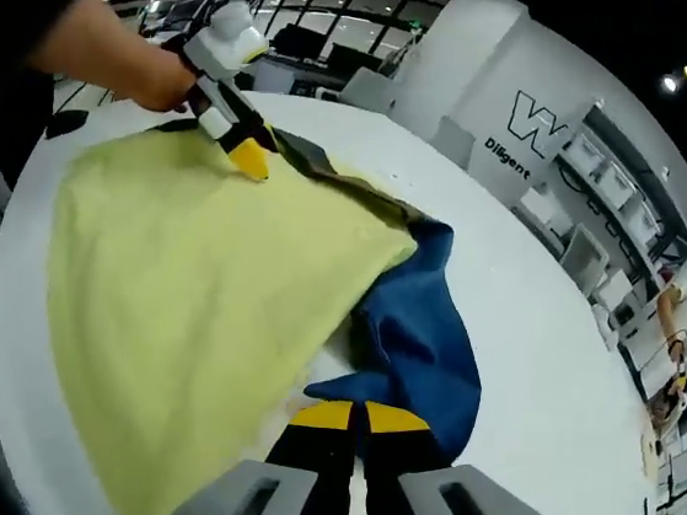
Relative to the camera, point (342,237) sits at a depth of 24.2 centimeters.
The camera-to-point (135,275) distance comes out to 12.8 centimeters.
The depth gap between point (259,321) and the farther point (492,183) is 200.4 centimeters.
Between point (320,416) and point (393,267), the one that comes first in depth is point (320,416).
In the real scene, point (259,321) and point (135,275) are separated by 9.1 centimeters, point to point.
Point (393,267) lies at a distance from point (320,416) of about 16.8 centimeters.
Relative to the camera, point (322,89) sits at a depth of 182.8 centimeters.
